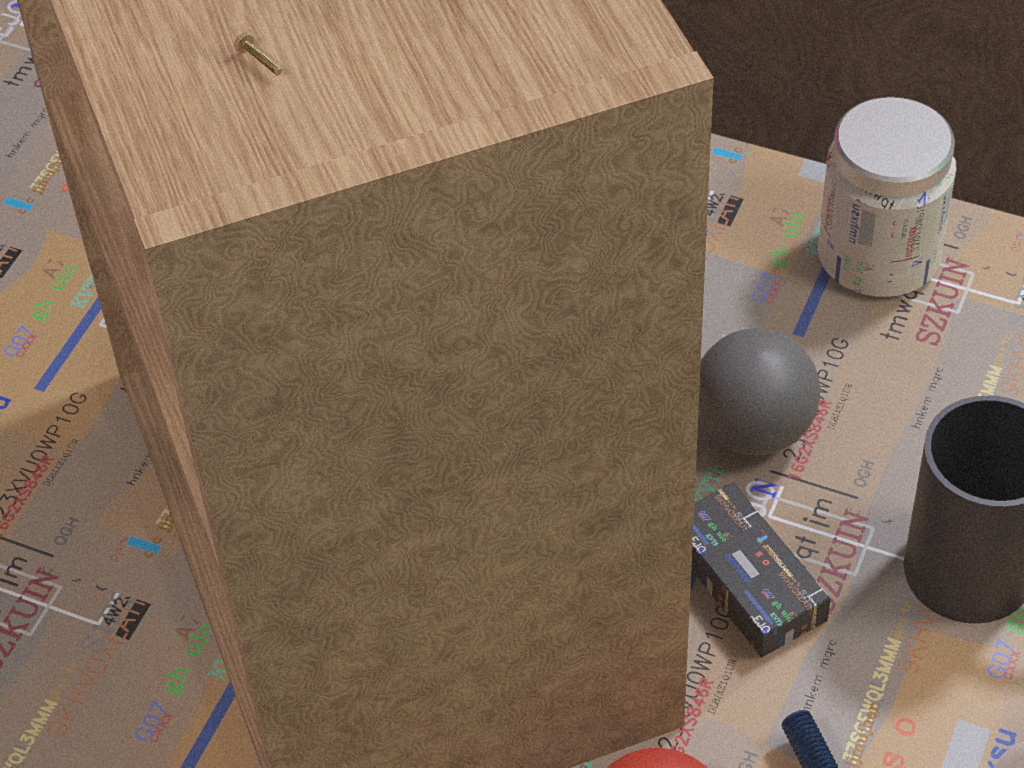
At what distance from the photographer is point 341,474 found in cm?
84.9

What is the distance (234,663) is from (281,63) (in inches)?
16.73

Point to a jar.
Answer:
(886, 197)

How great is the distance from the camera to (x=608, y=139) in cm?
76.6

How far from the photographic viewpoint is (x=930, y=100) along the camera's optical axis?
1711 millimetres

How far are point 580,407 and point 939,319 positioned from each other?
438mm

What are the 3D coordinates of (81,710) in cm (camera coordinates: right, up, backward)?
(-21.3, -16.2, -111.9)

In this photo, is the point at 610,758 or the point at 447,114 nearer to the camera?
the point at 447,114

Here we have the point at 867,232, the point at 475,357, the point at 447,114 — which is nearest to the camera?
the point at 447,114

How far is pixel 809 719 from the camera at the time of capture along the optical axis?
1076 mm

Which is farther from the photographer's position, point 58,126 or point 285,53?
point 58,126

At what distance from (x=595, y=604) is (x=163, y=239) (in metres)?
0.332

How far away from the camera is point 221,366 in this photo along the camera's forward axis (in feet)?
2.556

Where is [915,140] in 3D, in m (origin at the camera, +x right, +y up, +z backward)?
(0.215, 0.130, -1.208)

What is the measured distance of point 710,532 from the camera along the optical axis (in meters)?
1.145

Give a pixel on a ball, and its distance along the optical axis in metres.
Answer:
[757,391], 1.153 metres

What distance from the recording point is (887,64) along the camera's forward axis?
1.701 meters

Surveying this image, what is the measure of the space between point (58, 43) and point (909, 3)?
790mm

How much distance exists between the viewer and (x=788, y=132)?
70.74 inches
